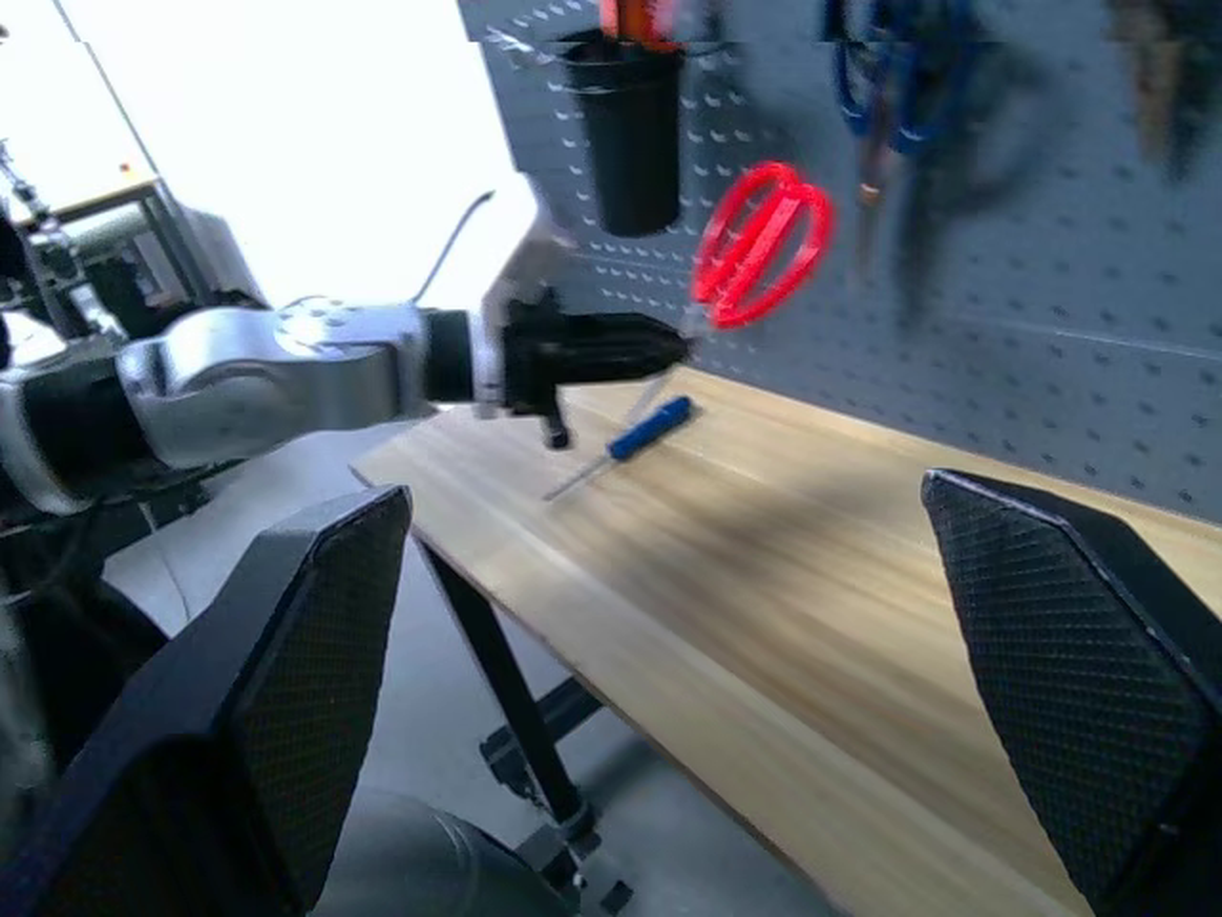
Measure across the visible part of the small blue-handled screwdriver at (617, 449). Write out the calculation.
Real span: about 14.8 cm
Edges: (544, 498), (691, 402)
Span in the image = sqrt((691 - 544)^2 + (498 - 402)^2) = 176 px
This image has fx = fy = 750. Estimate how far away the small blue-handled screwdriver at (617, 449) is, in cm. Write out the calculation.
Depth = focal length * real span / span in the image = 750 * 14.8 / 176 = 63.1 cm
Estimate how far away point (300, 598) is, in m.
0.07
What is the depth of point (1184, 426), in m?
0.39
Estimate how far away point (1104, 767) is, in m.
0.07
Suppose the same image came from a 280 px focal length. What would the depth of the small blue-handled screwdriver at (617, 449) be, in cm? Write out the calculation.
Depth = focal length * real span / span in the image = 280 * 14.8 / 176 = 23.5 cm
